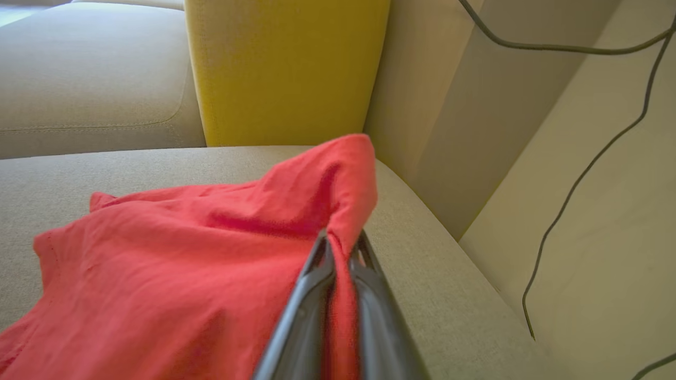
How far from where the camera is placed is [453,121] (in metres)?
0.387

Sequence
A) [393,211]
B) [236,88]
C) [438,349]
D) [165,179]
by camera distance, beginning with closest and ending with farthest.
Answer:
[438,349] → [165,179] → [393,211] → [236,88]

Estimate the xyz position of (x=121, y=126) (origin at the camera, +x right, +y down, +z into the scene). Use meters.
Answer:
(-0.377, -0.111, 0.460)

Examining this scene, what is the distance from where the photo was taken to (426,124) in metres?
0.421

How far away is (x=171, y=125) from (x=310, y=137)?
261 millimetres

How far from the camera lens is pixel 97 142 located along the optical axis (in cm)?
43.5

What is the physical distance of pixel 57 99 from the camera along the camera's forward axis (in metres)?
0.444

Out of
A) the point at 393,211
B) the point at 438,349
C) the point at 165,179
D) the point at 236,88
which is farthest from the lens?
the point at 236,88

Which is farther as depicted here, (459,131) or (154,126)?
(154,126)

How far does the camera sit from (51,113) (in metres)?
0.429

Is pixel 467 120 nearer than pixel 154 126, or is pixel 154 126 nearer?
pixel 467 120

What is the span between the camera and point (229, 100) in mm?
451

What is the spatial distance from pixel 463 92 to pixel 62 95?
65.3 centimetres

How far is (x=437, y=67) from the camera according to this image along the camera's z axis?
39.2 cm

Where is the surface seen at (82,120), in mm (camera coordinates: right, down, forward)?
(-430, -118, 438)

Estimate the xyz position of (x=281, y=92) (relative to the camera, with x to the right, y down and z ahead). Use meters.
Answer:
(-0.095, -0.161, 0.453)

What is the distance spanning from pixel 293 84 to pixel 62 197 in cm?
33.5

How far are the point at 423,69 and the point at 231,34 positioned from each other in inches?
11.39

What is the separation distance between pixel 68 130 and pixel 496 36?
644mm

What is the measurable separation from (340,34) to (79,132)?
45.3cm

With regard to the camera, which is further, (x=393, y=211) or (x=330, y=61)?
(x=330, y=61)

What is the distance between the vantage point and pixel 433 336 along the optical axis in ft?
0.721

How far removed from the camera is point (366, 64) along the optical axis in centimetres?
45.7
